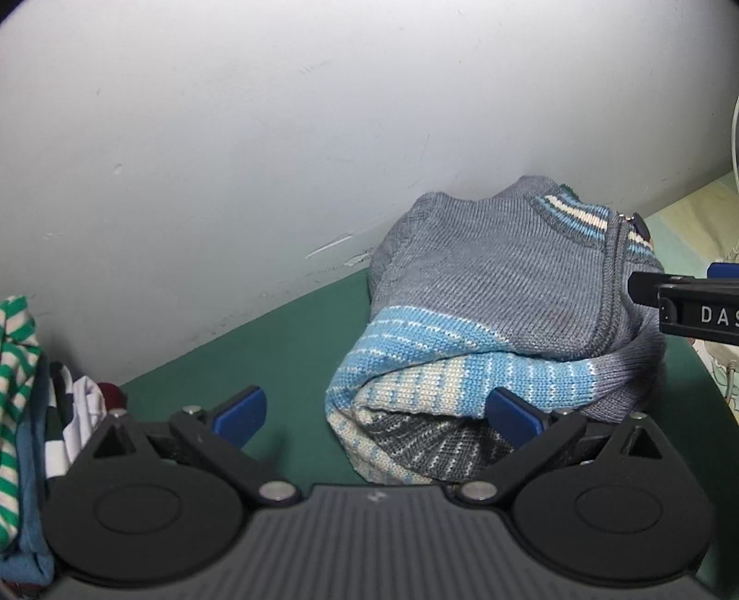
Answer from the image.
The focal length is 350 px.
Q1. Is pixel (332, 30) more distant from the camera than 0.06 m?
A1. yes

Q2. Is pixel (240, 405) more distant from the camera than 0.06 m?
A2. yes

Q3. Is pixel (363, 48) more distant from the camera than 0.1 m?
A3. yes

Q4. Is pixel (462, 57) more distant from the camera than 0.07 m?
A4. yes

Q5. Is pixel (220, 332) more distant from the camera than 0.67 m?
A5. no

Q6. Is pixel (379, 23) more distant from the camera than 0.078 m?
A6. yes

